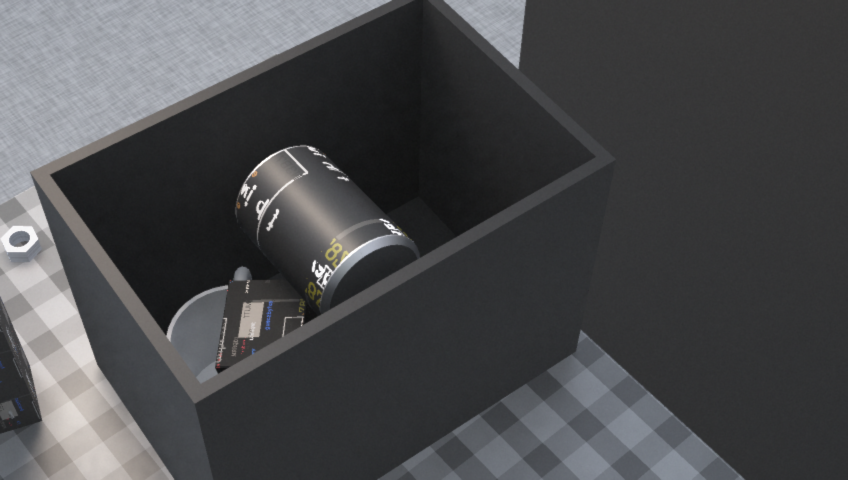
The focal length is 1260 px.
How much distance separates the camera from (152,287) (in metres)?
0.907

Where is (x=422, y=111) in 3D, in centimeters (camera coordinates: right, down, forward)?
(-0.1, -9.8, 96.3)

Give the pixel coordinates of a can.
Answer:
[319,227]

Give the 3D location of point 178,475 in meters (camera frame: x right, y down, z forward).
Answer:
(-0.167, 0.160, 0.859)

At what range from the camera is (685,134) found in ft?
4.265

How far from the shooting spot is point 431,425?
34.83 inches

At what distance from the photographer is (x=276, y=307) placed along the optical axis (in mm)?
817

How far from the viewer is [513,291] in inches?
32.33

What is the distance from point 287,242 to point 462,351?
144mm

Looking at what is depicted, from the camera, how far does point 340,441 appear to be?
2.666 ft

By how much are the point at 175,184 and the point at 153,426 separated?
0.163 m

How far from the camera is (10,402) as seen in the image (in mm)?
882

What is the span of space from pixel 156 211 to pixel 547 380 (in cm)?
31.3

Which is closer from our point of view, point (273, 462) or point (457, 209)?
point (273, 462)

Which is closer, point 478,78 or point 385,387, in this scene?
point 385,387

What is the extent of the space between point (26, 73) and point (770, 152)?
131.6cm

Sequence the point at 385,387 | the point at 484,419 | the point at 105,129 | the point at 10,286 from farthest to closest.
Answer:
the point at 105,129
the point at 10,286
the point at 484,419
the point at 385,387

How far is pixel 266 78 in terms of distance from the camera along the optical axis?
2.729 ft
